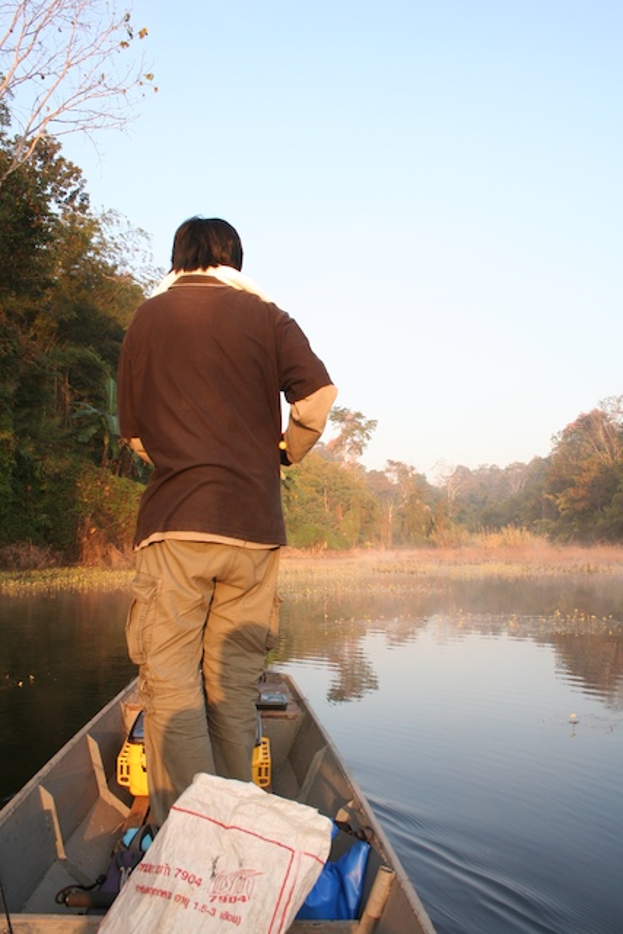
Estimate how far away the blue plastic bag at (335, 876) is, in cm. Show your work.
Opposite edges: (364, 839), (317, 921)
Real span ≈ 24.5 cm
Span in pixels = √((364 - 317)² + (921 - 839)²) = 95 px
Focal length ≈ 900 px
Distance = focal length × real span / span in pixels = 900 × 24.5 / 95 = 232.1 cm
